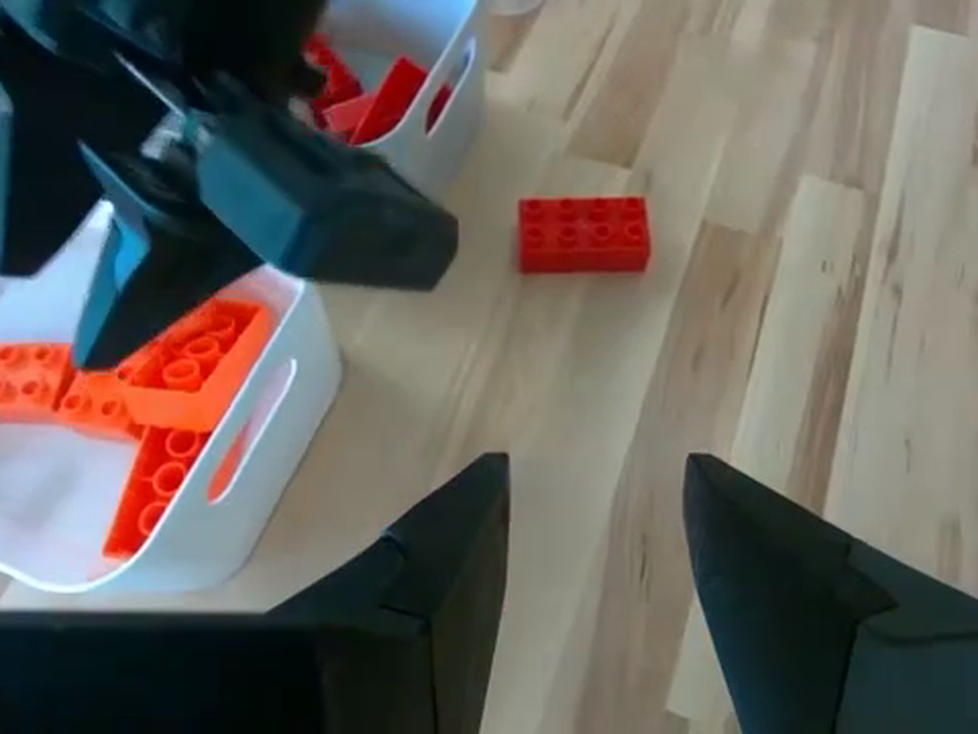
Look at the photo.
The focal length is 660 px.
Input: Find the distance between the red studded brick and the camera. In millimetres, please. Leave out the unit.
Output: 317
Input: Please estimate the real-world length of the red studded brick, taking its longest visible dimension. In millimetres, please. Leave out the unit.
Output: 64
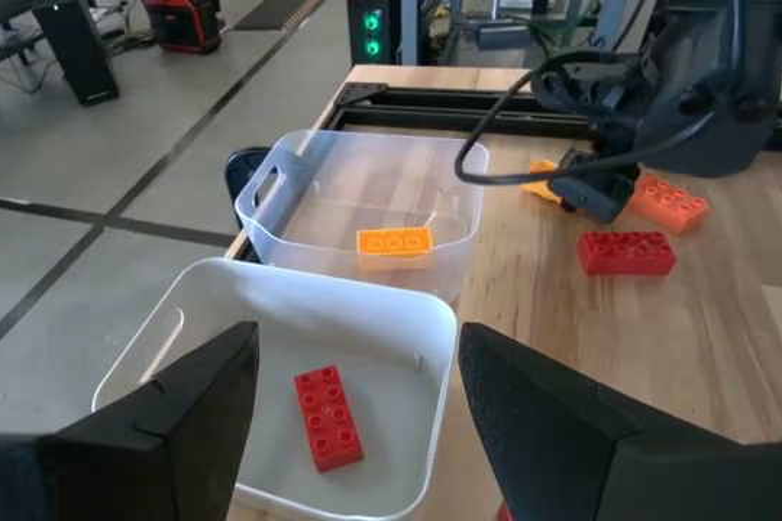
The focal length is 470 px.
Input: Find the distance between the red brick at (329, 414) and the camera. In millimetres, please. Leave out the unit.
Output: 304
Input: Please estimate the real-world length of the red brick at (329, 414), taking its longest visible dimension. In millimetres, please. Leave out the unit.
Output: 66
